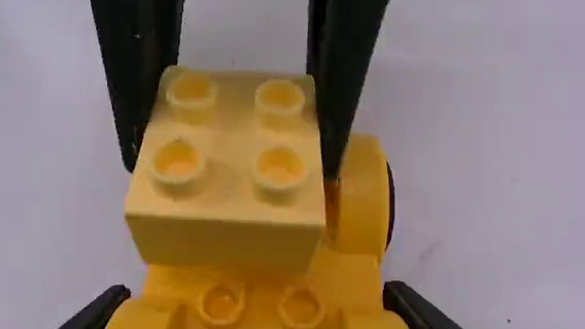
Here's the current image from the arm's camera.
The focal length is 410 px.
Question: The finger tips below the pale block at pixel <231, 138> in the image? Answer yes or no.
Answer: Yes.

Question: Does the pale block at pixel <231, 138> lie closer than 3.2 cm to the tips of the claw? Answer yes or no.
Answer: No

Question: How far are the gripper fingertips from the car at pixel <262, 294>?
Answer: I'd put it at 1.2 cm.

